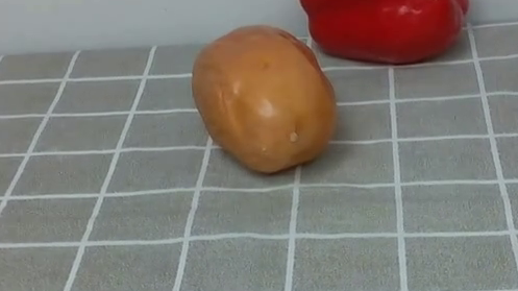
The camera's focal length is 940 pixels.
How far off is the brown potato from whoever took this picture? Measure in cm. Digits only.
41.7
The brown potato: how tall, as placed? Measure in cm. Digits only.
5.5
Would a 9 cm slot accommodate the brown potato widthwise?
Yes.
